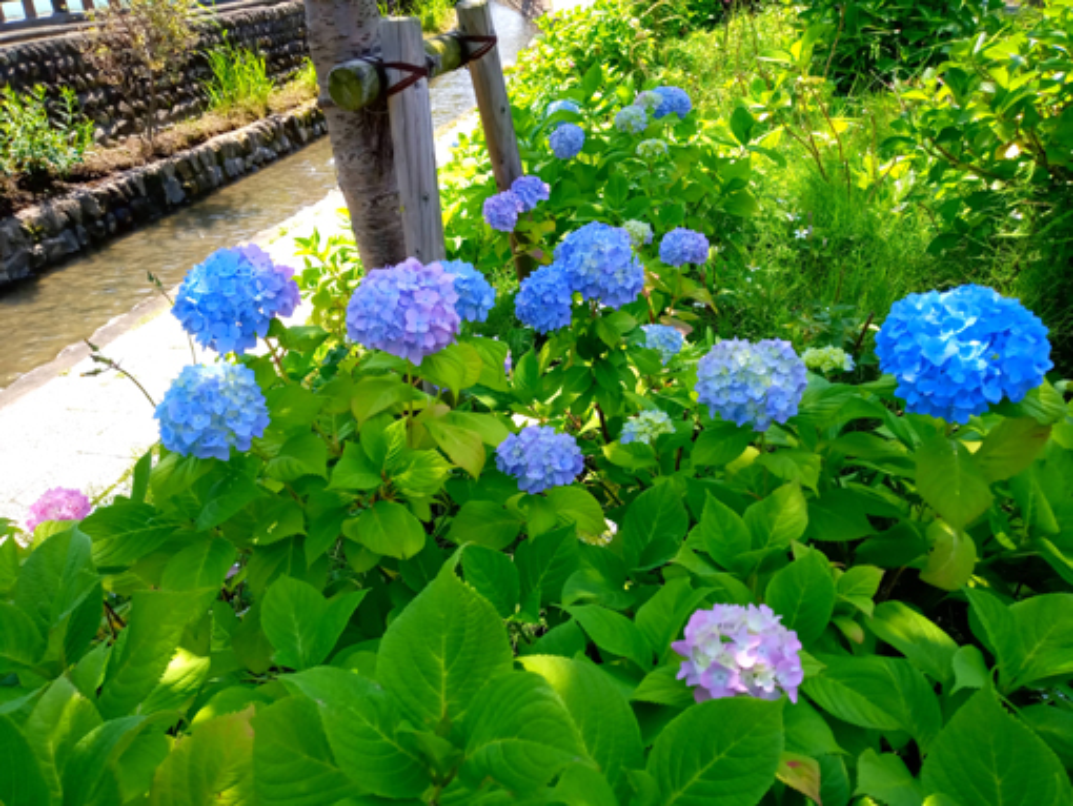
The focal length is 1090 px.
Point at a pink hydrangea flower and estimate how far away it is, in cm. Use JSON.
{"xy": [739, 653], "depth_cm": 98.1}
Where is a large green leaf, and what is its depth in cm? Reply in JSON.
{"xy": [442, 653], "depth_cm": 83.8}
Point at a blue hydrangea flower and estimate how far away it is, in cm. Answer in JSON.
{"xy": [962, 352], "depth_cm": 121.5}
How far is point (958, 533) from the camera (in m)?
1.289
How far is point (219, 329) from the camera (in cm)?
144.3
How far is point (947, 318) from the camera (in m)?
1.250
